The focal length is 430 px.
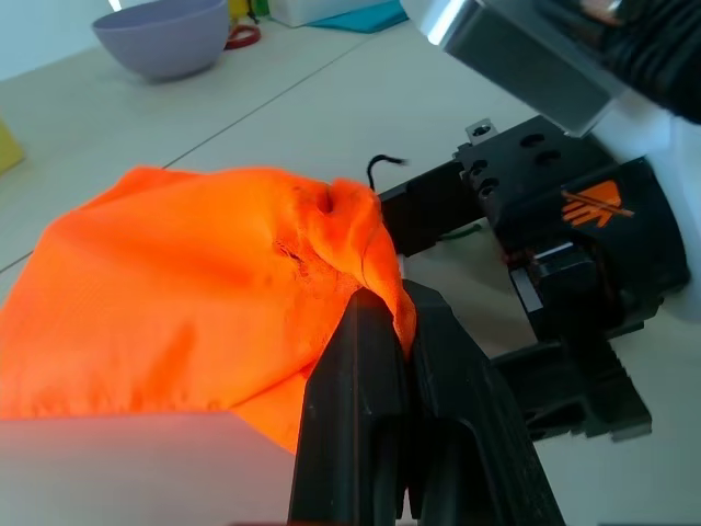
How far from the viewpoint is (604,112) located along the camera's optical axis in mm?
90

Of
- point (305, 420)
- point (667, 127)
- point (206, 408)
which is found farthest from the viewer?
point (206, 408)

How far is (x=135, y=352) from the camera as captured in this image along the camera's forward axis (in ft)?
0.478

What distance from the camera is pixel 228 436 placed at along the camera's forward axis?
13.8cm

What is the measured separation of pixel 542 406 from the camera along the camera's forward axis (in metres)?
0.097

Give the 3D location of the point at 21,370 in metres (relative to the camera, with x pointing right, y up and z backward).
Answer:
(-0.121, -0.039, -0.157)

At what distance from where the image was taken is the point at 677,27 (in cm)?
7.1

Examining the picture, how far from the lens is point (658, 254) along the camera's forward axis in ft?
0.315

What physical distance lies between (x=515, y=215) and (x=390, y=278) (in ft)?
0.153

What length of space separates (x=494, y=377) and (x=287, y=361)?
64 millimetres

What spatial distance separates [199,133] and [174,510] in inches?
11.09

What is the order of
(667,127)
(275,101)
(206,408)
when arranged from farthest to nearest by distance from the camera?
1. (275,101)
2. (206,408)
3. (667,127)

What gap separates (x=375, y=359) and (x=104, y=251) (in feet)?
0.415

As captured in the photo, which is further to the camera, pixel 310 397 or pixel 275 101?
pixel 275 101

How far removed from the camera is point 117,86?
471 millimetres

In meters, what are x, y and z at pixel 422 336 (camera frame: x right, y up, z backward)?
(0.012, -0.012, -0.072)

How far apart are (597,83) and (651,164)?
0.025 meters

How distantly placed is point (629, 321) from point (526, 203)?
0.124 feet

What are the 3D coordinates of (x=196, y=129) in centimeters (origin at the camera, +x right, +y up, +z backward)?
(-12.3, 10.7, -34.4)

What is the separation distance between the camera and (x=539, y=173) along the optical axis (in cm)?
11.2

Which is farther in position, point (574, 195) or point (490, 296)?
point (490, 296)

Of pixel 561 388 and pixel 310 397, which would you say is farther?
pixel 561 388

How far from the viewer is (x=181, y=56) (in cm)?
43.5
